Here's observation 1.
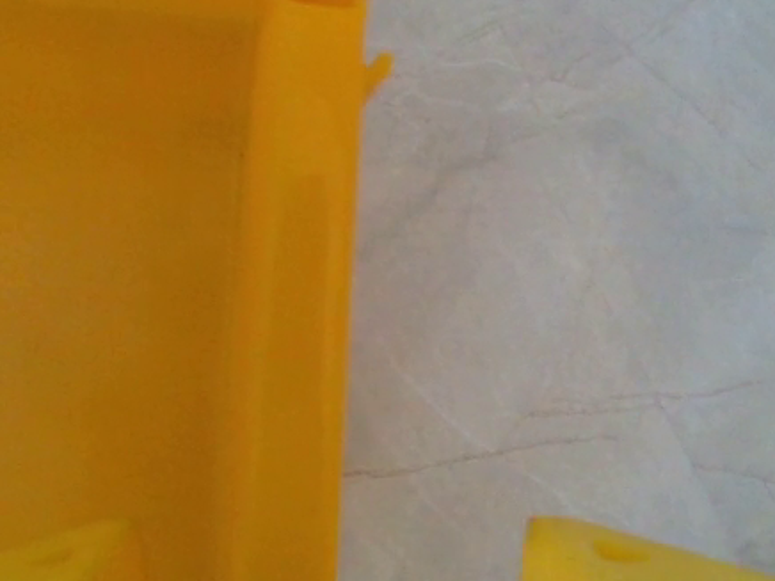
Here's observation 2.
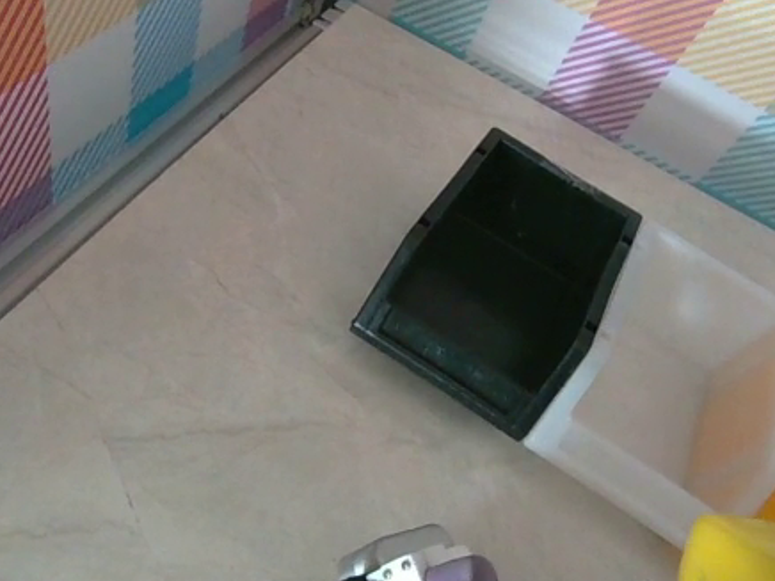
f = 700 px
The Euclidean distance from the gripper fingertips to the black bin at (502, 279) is 17.3 inches.
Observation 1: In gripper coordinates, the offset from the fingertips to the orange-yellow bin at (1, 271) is 2.5 inches left, 0.7 inches up and 2.1 inches forward.
